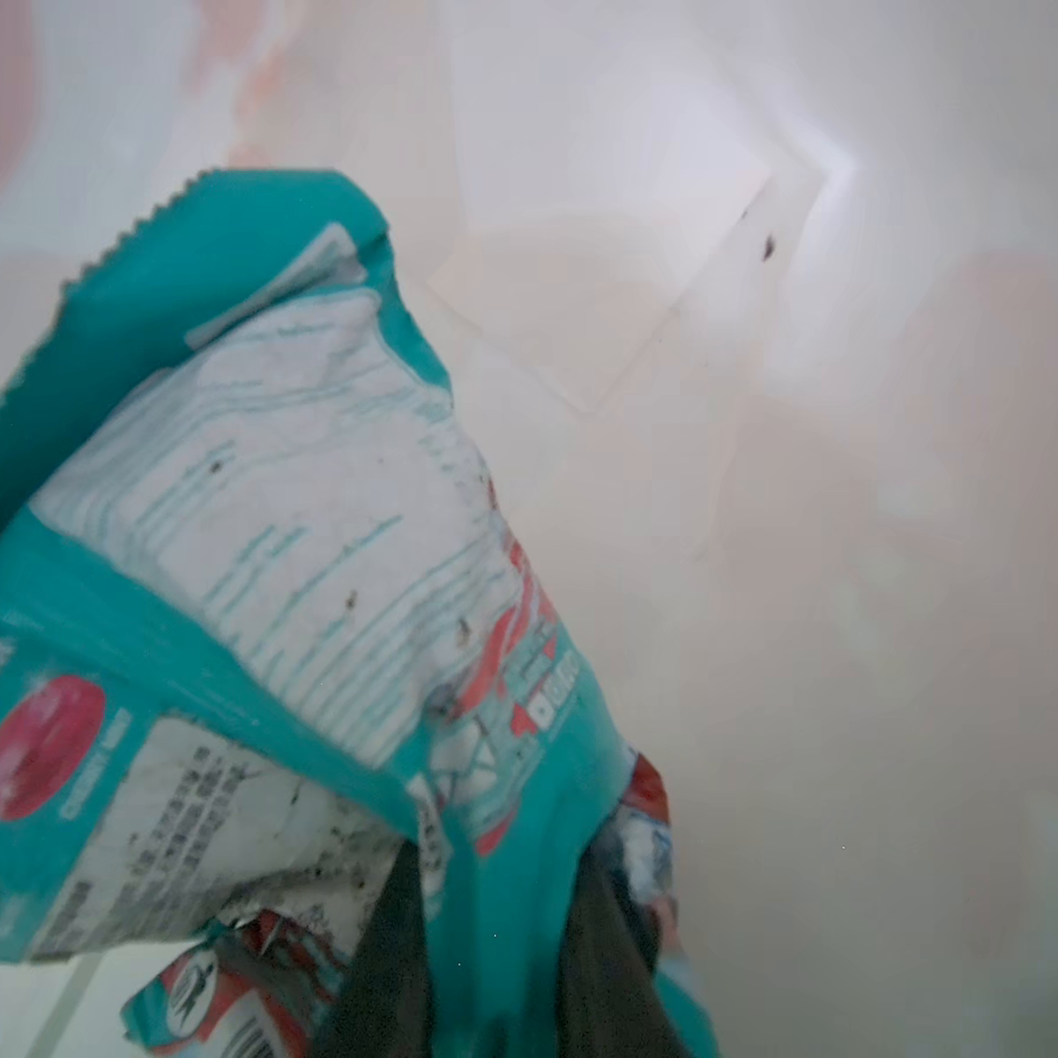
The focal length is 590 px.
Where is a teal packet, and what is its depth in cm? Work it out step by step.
Location: (207, 575)
Edge pixels: (148, 938), (153, 217)
Span in the image = √((153 - 148)² + (938 - 217)²) = 721 px
Real span ≈ 8.8 cm
Depth = focal length × real span / span in the image = 590 × 8.8 / 721 = 7.2 cm
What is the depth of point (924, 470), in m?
0.103
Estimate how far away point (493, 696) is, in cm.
7.7
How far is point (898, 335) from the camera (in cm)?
10.9
